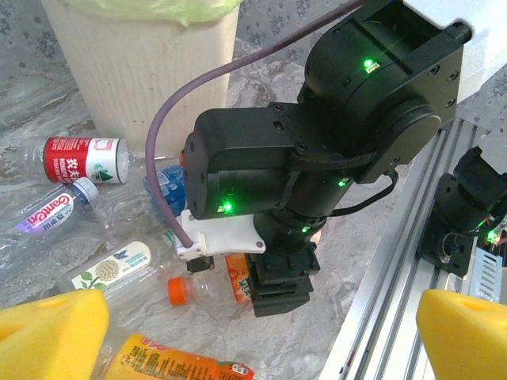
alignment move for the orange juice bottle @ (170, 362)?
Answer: In the wrist camera view, aligning the jaws with the orange juice bottle @ (170, 362) takes a move of 79 mm to the left and 183 mm down.
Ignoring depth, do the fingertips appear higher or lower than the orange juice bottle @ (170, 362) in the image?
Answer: In the image, the fingertips appear higher than the orange juice bottle @ (170, 362).
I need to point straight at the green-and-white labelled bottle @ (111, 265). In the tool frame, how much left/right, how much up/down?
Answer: The alignment correction needed for the green-and-white labelled bottle @ (111, 265) in the gripper's own frame is 154 mm to the left and 135 mm down.
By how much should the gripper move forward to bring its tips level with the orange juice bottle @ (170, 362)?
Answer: The orange juice bottle @ (170, 362) lies ahead of the gripper tips, along the gripper axis, by 110 mm.
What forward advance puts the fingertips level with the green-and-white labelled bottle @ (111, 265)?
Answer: Along the tool axis, the green-and-white labelled bottle @ (111, 265) sits beyond the tool tip by 183 mm.
